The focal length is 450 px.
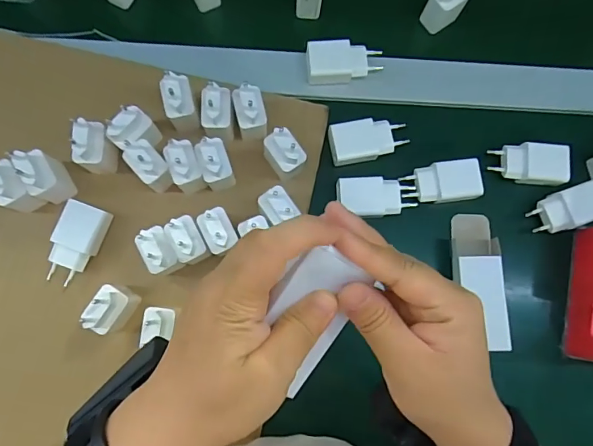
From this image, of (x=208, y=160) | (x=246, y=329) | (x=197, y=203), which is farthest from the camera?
(x=197, y=203)

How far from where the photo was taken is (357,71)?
471 millimetres

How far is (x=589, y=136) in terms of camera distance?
0.481 metres

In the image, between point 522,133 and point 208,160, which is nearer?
point 208,160

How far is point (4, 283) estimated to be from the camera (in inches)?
22.48

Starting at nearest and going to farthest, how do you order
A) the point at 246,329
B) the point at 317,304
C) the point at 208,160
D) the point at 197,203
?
1. the point at 246,329
2. the point at 317,304
3. the point at 208,160
4. the point at 197,203

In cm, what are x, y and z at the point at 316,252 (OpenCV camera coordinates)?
(1.0, 1.4, 21.7)

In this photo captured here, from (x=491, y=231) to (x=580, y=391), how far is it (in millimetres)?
176

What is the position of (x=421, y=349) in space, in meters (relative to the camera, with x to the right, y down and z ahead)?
(0.060, 0.061, 0.214)

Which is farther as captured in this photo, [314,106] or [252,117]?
[314,106]

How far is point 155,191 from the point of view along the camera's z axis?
44.8cm

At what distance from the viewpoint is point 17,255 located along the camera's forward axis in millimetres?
579

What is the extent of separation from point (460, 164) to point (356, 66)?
0.487 feet

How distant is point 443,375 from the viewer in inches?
8.34

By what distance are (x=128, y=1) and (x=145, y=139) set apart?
18.1 cm

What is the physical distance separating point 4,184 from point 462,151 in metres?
0.436

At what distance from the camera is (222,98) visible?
415 millimetres

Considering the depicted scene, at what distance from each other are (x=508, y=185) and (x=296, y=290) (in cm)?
34.1

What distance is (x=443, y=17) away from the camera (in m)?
0.504

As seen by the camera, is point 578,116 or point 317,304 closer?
point 317,304

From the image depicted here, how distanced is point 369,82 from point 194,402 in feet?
1.265

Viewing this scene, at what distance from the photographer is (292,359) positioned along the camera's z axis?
0.205 meters

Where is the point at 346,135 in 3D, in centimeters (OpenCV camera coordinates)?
(5.1, -8.8, 45.1)
